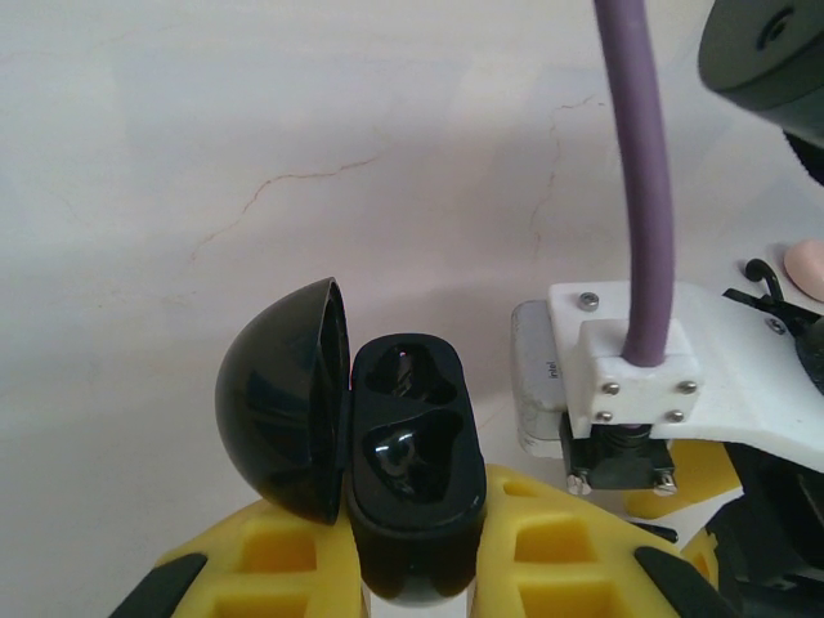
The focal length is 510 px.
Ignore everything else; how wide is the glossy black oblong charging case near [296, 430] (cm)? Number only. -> 4.4
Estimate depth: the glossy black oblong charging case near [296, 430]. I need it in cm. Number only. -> 6.3
